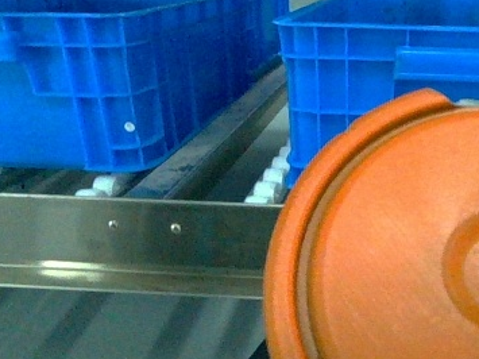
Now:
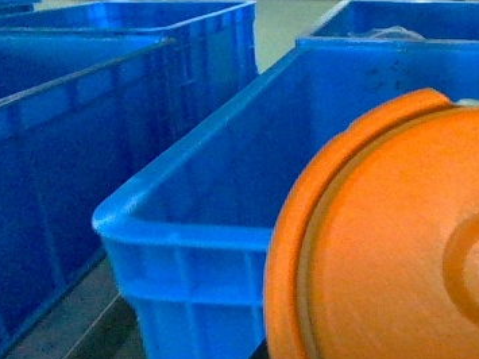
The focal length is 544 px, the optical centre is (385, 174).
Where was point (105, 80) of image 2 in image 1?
[216, 6]
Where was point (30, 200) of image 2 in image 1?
[186, 67]
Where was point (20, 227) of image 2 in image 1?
[182, 81]
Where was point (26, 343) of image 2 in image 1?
[190, 144]
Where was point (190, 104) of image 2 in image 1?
[251, 45]
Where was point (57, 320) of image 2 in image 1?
[203, 137]
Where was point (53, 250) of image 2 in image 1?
[194, 102]
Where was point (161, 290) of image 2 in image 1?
[303, 54]
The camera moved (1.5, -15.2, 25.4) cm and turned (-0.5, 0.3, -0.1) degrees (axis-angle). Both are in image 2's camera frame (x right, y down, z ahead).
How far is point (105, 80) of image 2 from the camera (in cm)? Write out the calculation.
Match in image 1: (216, 6)
Lens distortion: small
Corrected for the turn = (216, 6) rotated by (0.5, -0.3, 0.1) degrees = (213, 0)
Parallax in x = 213 − 105 = 108 px
Pixels from centre = 213 − 385 = -172 px
Depth = (focal length × move right − pixels from centre × move ahead) ÷ parallax = (544 × 1.5 − (-172) × 25.4) ÷ 108 = (816 − (-4368.8)) ÷ 108 = 5184.8 ÷ 108 = 48.0 cm
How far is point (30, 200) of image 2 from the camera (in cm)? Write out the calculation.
Match in image 1: (186, 67)
Lens distortion: small
Corrected for the turn = (186, 67) rotated by (0.5, -0.3, 0.1) degrees = (183, 61)
Parallax in x = 183 − 30 = 153 px
Pixels from centre = 183 − 385 = -202 px
Depth = (focal length × move right − pixels from centre × move ahead) ÷ parallax = (544 × 1.5 − (-202) × 25.4) ÷ 153 = (816 − (-5130.8)) ÷ 153 = 5946.8 ÷ 153 = 38.9 cm
